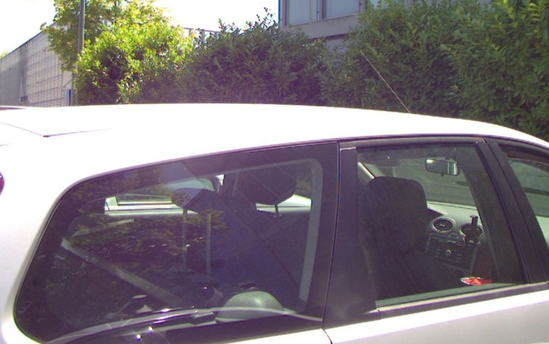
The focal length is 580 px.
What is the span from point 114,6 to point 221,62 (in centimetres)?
1301

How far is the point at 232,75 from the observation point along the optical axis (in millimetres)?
9181

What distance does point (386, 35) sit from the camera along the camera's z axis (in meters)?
8.07

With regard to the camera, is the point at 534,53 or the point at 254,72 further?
the point at 254,72

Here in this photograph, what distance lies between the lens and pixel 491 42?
231 inches

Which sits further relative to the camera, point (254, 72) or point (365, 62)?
point (254, 72)

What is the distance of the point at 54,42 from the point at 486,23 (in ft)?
51.2

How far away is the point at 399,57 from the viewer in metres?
7.57

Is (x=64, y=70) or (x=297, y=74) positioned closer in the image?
(x=297, y=74)

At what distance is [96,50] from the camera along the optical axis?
12801 millimetres

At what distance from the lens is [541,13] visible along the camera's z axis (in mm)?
5637

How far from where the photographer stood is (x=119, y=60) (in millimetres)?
12503

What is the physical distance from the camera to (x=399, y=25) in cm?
750

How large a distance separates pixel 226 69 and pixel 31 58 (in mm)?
49177

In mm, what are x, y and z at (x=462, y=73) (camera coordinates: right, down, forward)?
(1981, -1020, 6338)

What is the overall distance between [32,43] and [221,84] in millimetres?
49469

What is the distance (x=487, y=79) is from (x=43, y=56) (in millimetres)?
48350

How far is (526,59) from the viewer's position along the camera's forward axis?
5.70m

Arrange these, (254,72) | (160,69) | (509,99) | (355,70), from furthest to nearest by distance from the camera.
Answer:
(160,69), (254,72), (355,70), (509,99)

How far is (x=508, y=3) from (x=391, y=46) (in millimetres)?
1780

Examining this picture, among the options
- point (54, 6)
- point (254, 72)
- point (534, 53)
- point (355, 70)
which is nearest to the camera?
point (534, 53)

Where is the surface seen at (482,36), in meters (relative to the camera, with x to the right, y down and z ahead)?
(2.11, -1.34, 6.10)

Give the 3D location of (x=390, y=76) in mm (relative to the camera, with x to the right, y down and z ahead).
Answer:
(1479, -1199, 7607)
